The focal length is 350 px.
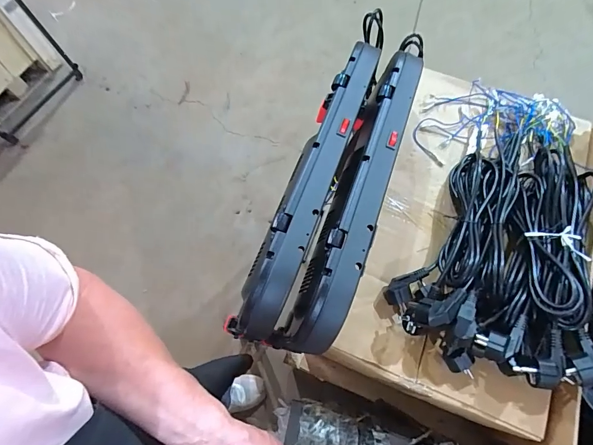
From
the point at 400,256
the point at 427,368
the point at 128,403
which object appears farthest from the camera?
the point at 400,256

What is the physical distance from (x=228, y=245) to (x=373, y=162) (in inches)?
47.15

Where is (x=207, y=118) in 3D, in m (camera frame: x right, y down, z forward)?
(-0.434, -0.509, 1.759)

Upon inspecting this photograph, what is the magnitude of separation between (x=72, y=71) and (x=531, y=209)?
2182mm

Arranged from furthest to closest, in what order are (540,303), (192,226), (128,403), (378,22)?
(192,226) → (378,22) → (540,303) → (128,403)

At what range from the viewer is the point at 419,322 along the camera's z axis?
442 mm

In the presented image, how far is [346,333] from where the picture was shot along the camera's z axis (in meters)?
0.495

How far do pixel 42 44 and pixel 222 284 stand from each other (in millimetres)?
1519

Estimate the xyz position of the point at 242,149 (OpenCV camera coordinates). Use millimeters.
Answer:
(-253, -343, 1689)

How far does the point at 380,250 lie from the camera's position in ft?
1.770

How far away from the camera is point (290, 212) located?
43.6 centimetres

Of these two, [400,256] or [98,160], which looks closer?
[400,256]

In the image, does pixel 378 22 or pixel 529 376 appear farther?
pixel 378 22

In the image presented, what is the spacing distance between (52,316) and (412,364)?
1.405ft

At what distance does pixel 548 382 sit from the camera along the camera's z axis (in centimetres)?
39.3

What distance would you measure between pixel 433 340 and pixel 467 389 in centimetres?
7.3

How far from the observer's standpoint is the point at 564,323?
432 mm

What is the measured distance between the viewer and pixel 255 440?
1.315 feet

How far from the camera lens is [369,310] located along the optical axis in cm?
51.4

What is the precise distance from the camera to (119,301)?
0.417m

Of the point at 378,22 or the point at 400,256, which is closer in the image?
the point at 400,256

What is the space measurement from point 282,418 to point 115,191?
58.84 inches

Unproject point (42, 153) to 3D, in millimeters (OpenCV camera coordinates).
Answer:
(-1198, -324, 1721)
